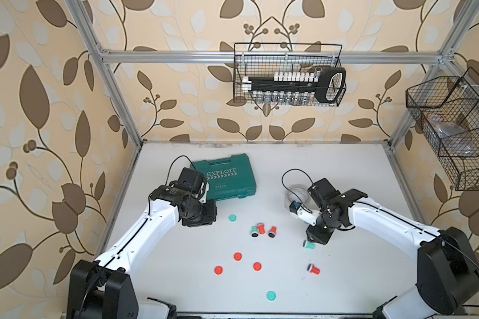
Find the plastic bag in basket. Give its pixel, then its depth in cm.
(456, 140), 71.5 cm
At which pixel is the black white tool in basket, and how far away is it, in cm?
(328, 85), 85.0 cm
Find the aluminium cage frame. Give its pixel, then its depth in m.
(440, 58), 0.918 m
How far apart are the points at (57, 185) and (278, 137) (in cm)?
85.5
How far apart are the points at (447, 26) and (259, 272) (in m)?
1.00
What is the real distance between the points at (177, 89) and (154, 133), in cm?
27.8
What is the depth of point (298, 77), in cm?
83.5
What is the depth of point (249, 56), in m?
0.91
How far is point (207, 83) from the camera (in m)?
1.03
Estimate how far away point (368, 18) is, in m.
0.85
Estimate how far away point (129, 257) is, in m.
0.45
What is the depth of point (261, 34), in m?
0.89
